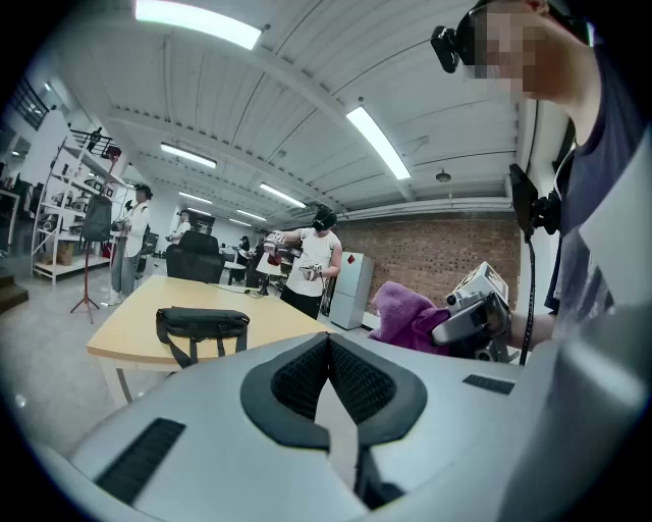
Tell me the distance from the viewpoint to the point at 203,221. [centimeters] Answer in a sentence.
From the viewpoint of this photo, the point at 203,221 is 485.9 centimeters away.
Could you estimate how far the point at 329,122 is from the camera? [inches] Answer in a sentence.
The distance from the camera to the point at 329,122 is 64.1 inches.
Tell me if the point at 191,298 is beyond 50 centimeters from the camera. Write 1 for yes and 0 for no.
1
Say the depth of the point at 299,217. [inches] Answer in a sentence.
The estimated depth of the point at 299,217 from the camera is 199.6 inches.
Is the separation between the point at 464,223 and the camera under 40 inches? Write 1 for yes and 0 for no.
0
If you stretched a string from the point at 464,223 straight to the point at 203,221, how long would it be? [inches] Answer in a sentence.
The point at 464,223 and the point at 203,221 sit about 301.6 inches from each other.
